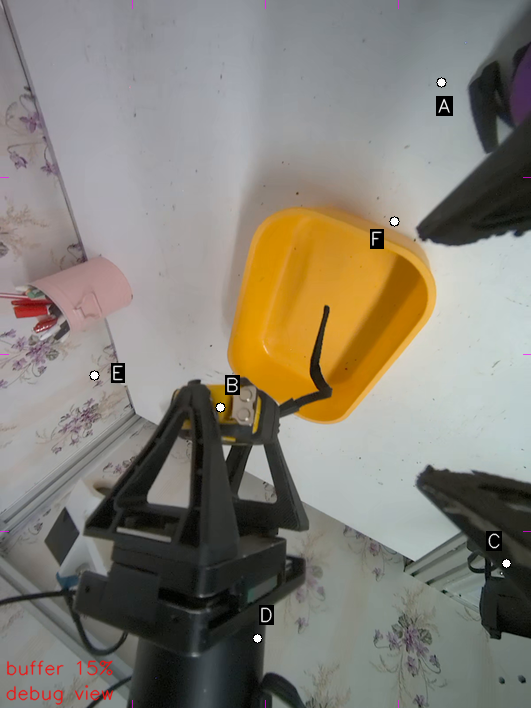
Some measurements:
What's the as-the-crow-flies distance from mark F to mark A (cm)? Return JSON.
{"estimate_cm": 9}
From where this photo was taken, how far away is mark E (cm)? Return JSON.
{"estimate_cm": 67}
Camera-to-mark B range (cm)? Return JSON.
{"estimate_cm": 17}
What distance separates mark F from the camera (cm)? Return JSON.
{"estimate_cm": 28}
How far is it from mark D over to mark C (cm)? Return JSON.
{"estimate_cm": 13}
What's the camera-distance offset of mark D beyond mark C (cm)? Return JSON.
{"estimate_cm": 8}
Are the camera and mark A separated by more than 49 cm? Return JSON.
{"estimate": false}
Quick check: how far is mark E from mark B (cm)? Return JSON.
{"estimate_cm": 61}
